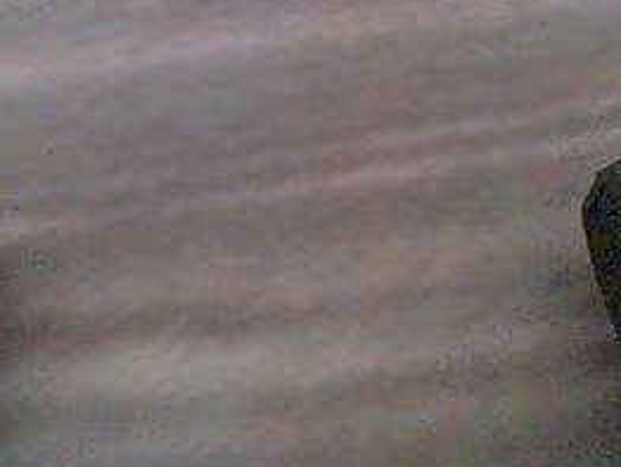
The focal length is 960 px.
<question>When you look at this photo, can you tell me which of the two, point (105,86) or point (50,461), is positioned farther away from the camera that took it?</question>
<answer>Point (105,86)</answer>
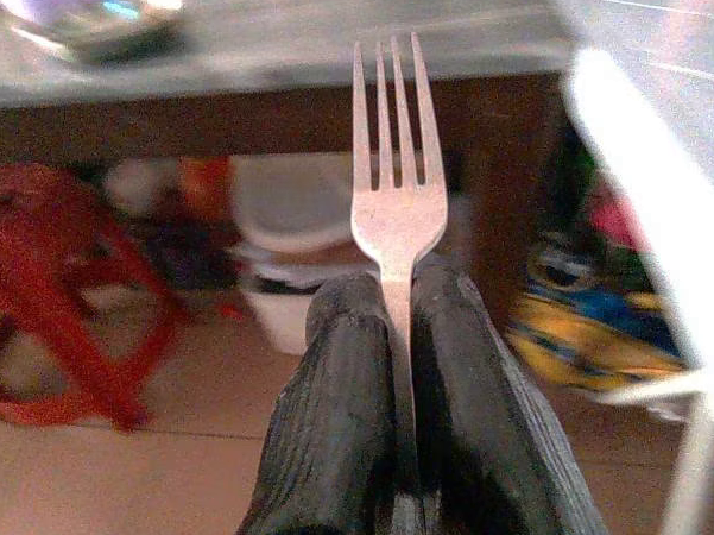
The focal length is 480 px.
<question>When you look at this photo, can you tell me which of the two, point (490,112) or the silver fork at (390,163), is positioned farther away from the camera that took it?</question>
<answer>Point (490,112)</answer>
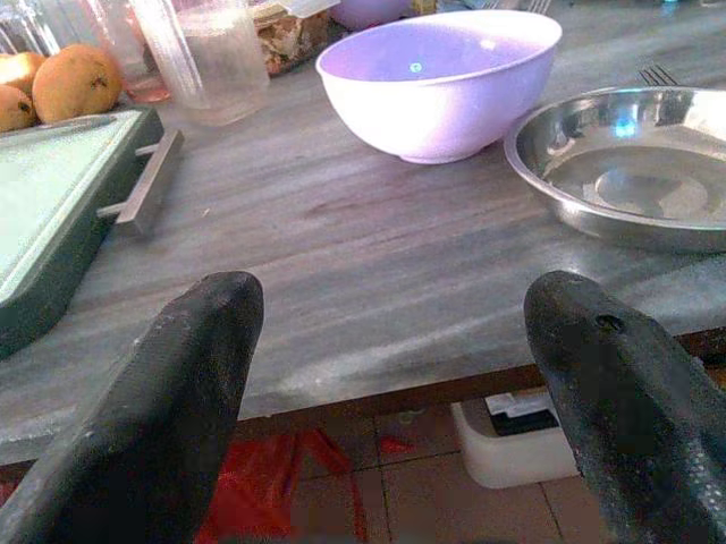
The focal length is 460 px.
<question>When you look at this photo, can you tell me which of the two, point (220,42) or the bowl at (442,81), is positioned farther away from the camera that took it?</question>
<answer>Point (220,42)</answer>
